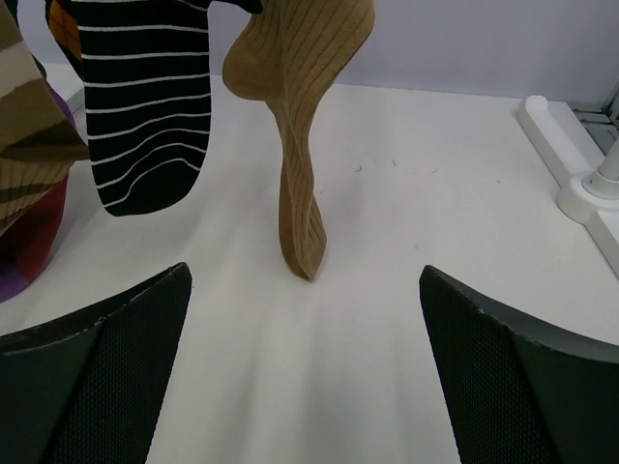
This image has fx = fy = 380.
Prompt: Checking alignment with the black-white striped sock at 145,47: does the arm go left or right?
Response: left

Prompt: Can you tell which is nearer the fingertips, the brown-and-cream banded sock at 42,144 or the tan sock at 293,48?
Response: the tan sock

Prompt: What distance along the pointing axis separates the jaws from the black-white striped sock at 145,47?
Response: 0.089 m

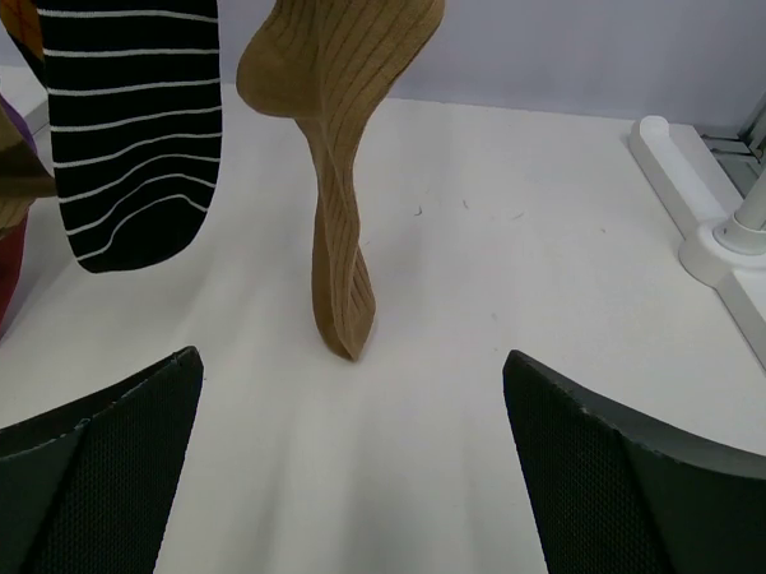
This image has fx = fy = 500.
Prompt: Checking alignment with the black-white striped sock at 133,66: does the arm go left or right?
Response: left

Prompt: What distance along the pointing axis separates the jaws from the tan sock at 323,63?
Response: 0.109 m

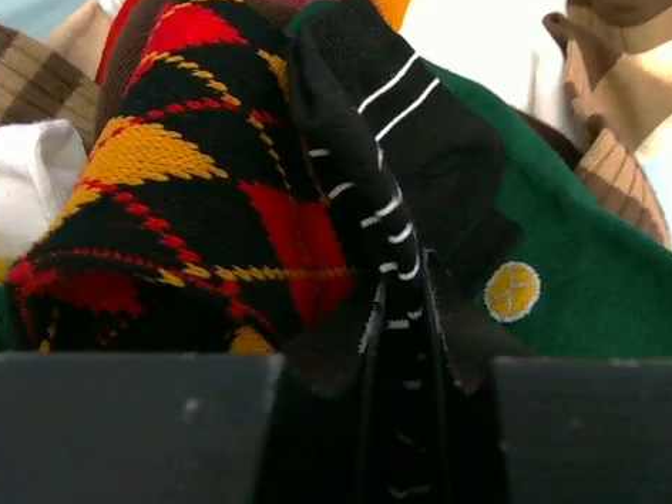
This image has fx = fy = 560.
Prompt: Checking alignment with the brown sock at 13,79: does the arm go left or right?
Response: left

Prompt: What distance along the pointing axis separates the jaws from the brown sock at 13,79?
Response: 0.044 m

